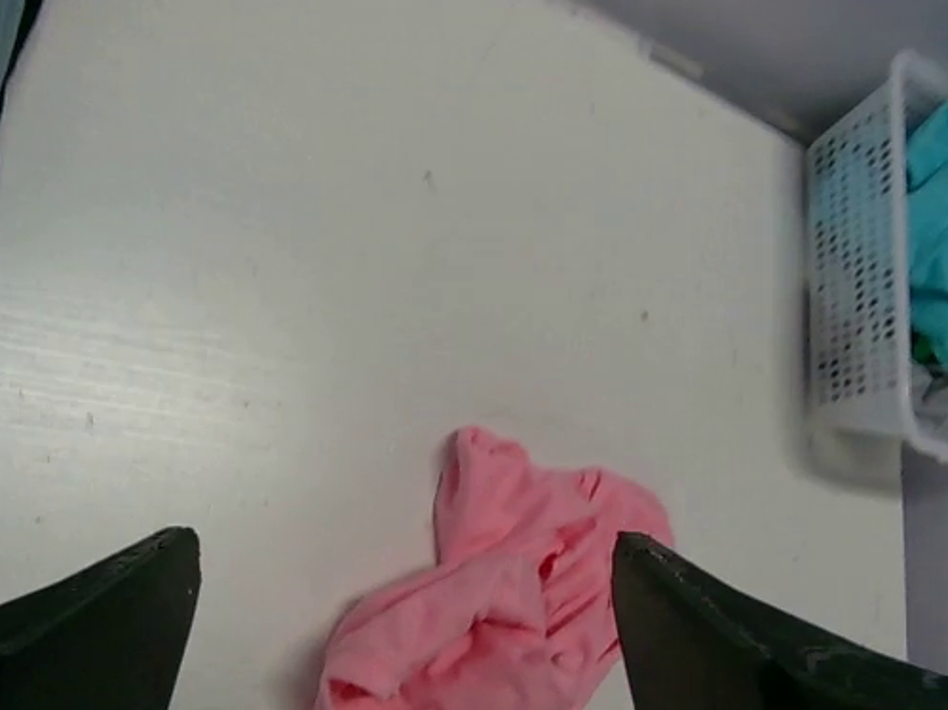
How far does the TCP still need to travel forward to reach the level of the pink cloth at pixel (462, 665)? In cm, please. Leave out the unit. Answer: 9.7
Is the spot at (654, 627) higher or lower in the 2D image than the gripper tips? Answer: lower
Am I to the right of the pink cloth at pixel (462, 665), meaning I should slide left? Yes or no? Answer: no
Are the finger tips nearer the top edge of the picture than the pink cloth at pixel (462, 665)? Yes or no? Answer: yes
